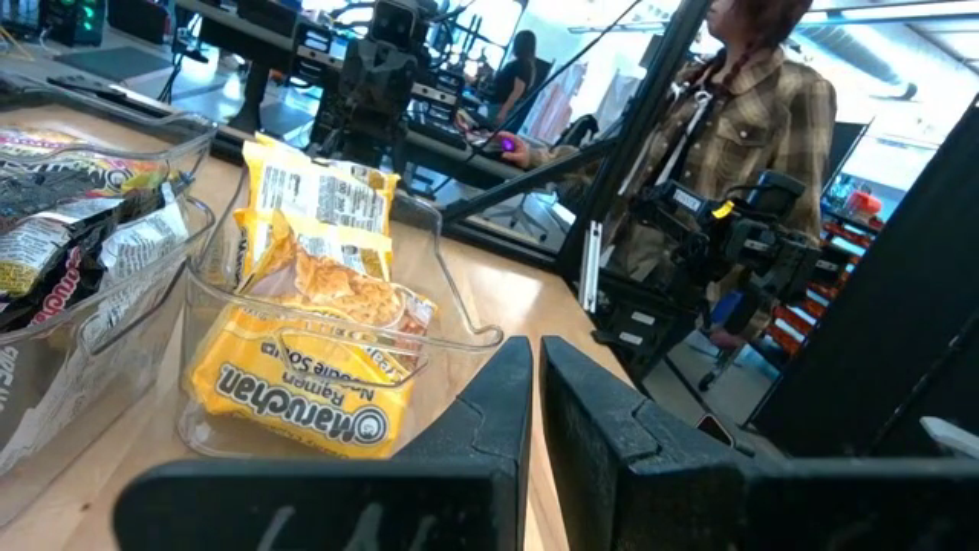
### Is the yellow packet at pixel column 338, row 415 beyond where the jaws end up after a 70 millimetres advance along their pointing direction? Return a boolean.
True

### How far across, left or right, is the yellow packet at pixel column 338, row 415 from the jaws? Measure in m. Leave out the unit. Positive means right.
-0.095

